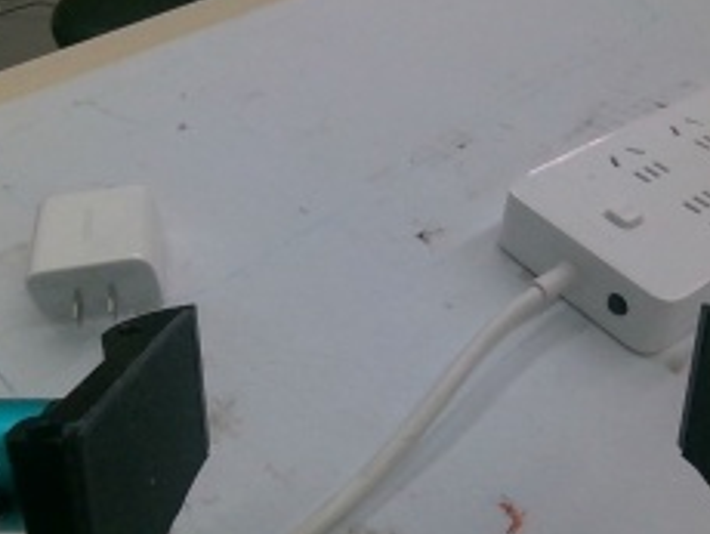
Is the white UGREEN charger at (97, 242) narrow enough for the fingers, given they open to 9 cm? Return a boolean. true
Is it left or right that the white power strip needs to move in order to be horizontally centred in the image? left
which way does the white power strip need to move to get to the white UGREEN charger? left or right? left
